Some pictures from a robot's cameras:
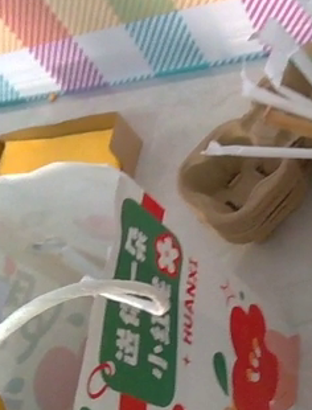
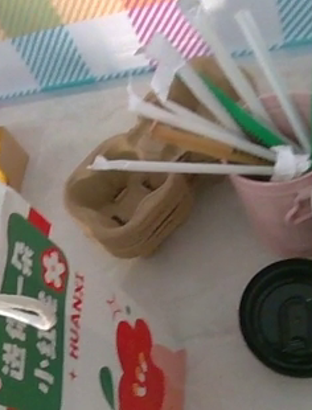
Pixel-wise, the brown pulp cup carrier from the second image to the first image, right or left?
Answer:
Right.
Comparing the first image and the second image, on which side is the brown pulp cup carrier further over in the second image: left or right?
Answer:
Left.
